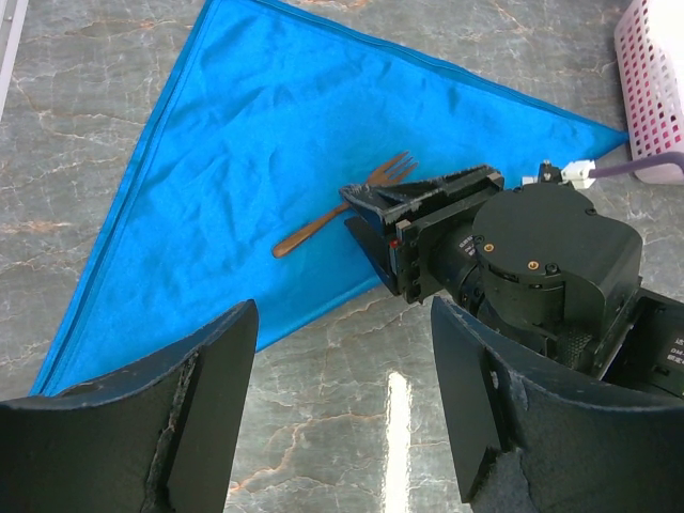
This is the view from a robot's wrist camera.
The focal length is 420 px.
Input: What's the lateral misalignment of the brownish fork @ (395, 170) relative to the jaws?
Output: Right 49mm.
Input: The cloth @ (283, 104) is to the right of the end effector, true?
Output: No.
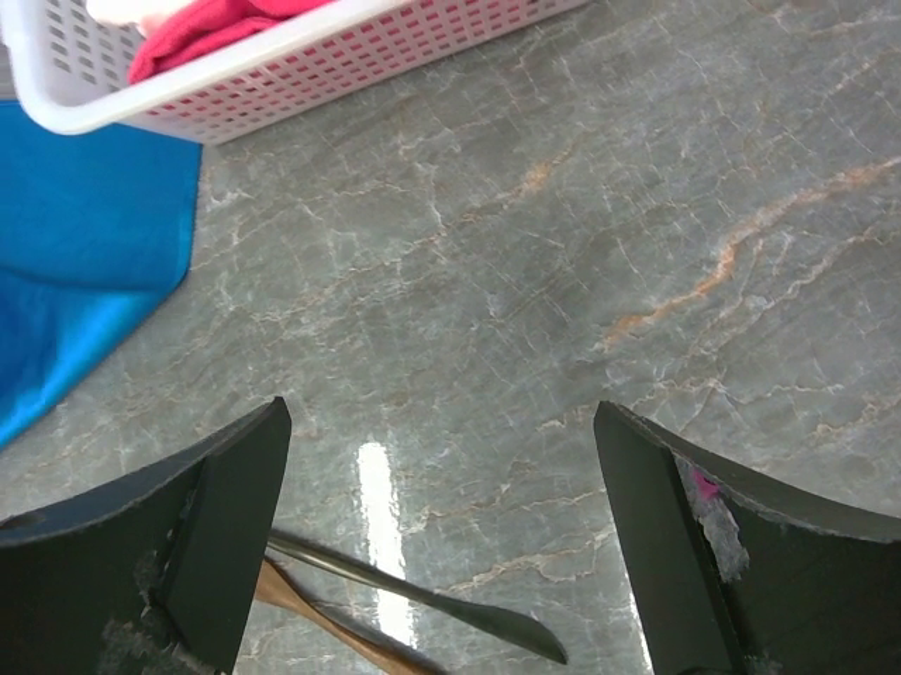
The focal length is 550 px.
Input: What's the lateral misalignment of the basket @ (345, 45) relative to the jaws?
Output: Left 48mm.
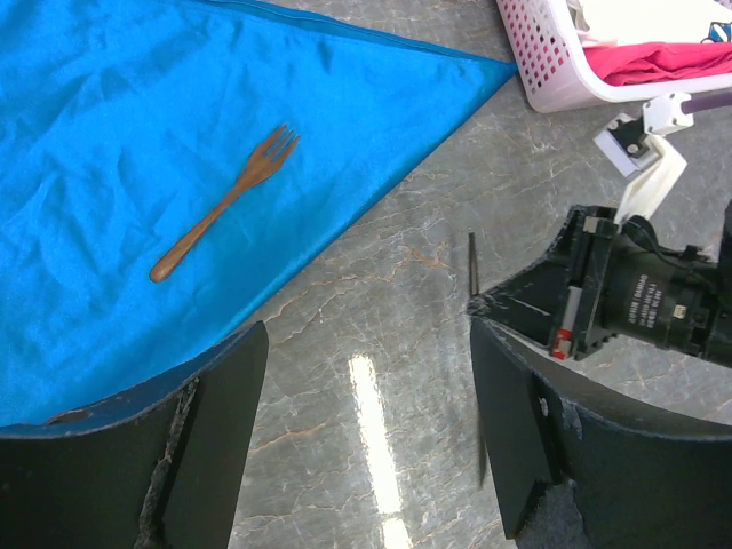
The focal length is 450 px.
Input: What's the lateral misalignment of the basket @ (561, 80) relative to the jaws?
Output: Right 172mm.
